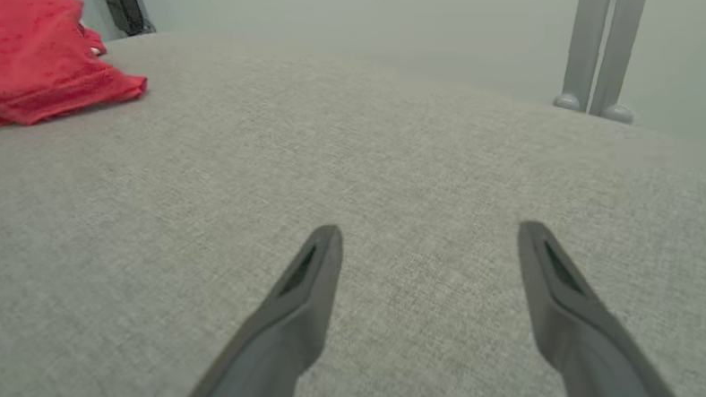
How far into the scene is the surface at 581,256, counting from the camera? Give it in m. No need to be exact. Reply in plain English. The camera sees the surface at 581,256 at a depth of 0.16 metres.
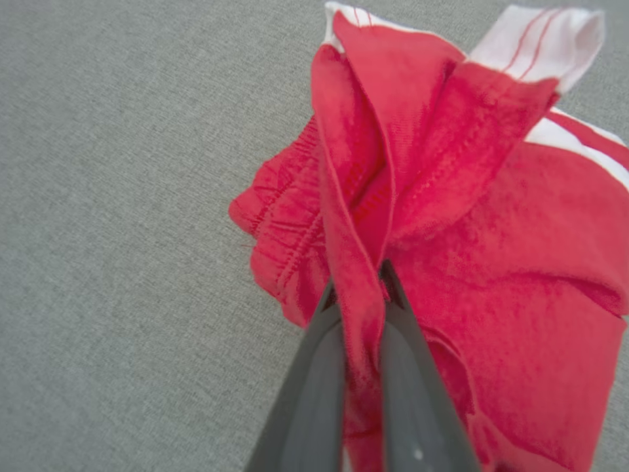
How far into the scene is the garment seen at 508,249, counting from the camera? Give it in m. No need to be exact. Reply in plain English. The camera sees the garment seen at 508,249 at a depth of 0.11 metres.
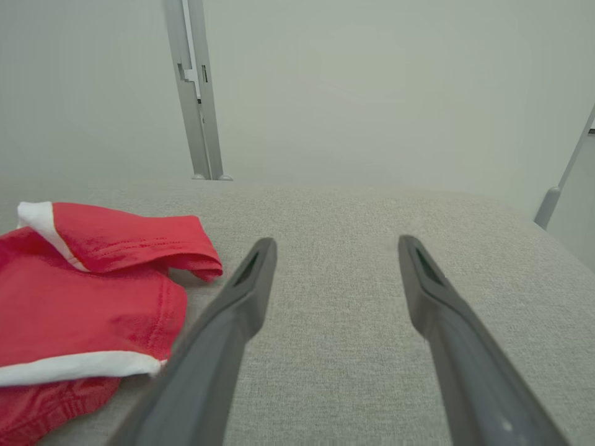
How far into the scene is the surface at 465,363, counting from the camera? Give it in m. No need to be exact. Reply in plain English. The camera sees the surface at 465,363 at a depth of 0.06 metres.
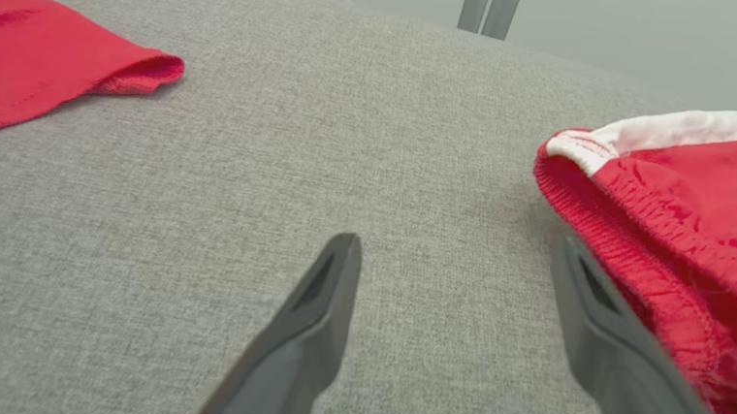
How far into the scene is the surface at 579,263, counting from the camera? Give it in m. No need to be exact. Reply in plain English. The camera sees the surface at 579,263 at a depth of 0.09 metres.
